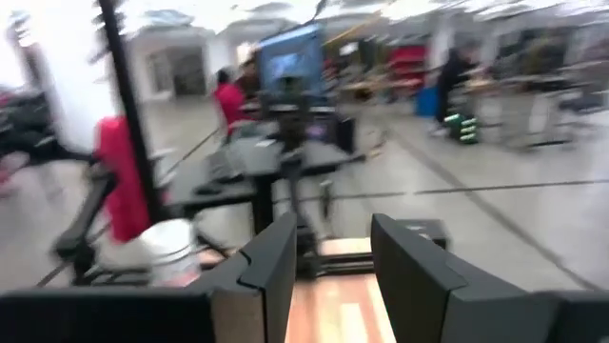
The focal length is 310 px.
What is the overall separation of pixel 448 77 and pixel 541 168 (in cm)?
201.9

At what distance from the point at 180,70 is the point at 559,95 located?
595.0 cm

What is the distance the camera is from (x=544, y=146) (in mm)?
4525

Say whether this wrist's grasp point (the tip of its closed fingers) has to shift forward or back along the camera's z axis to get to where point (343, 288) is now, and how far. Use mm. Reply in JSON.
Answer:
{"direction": "forward", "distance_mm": 694}

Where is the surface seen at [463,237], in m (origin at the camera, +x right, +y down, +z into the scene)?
(1.309, 0.533, 2.520)

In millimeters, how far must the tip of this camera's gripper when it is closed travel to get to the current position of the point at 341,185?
3495

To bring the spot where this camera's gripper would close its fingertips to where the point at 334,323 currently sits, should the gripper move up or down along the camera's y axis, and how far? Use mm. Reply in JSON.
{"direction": "down", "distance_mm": 324}

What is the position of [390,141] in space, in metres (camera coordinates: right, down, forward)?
(1.428, -0.517, 5.114)

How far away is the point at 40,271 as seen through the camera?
2.292 meters

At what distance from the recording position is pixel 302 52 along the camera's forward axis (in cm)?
113.6

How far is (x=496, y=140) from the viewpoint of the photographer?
4909 millimetres

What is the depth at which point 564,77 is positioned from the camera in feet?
14.174

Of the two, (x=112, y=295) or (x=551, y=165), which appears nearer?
(x=112, y=295)

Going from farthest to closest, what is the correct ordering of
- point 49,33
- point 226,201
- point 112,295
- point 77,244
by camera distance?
point 49,33 > point 226,201 > point 77,244 > point 112,295

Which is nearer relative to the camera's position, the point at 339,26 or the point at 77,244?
the point at 77,244

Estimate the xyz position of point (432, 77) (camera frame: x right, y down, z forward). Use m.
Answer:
(2.314, -1.715, 5.551)

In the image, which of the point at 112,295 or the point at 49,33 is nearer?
the point at 112,295

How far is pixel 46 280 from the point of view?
218.1cm

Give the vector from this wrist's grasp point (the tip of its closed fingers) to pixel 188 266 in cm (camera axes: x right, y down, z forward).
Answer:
(-28.0, 19.9, 60.7)

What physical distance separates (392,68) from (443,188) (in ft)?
9.939

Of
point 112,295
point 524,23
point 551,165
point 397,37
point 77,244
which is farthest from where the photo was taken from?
point 397,37

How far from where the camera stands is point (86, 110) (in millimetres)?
3845

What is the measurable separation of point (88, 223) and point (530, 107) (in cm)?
573.5

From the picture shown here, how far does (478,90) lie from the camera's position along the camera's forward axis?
4.959 m

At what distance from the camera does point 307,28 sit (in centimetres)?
105.0

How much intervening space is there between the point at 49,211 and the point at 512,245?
4.364 meters

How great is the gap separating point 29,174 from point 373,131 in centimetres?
513.8
